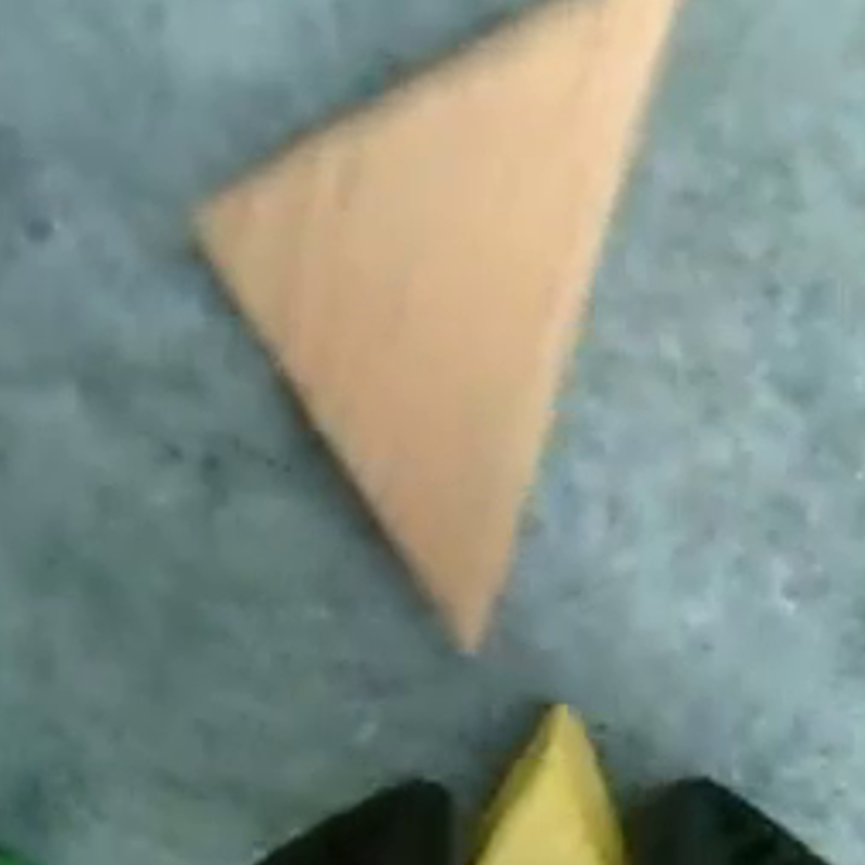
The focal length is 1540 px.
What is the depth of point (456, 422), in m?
0.10
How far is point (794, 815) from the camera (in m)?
0.12
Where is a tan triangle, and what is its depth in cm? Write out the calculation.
Pixel: (411, 251)
Endpoints: (234, 186), (587, 294)
Apparent span = √((587 - 234)² + (294 - 186)²) = 369 px
Physical span ≈ 2.2 cm
Distance = focal length × physical span / apparent span = 1540 × 2.2 / 369 = 9.2 cm
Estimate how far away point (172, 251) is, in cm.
10.3
